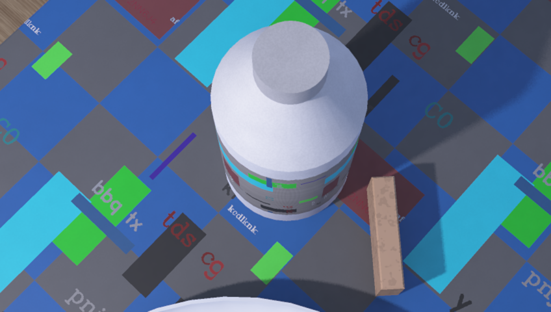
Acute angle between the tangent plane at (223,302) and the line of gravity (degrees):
14 deg
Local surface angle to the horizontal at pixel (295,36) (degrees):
0 deg
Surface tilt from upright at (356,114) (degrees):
36 deg
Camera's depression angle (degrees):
74 deg
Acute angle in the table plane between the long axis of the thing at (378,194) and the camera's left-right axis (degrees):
87 deg
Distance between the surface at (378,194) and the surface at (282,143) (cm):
9.9 centimetres
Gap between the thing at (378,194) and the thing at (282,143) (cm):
1.2 centimetres
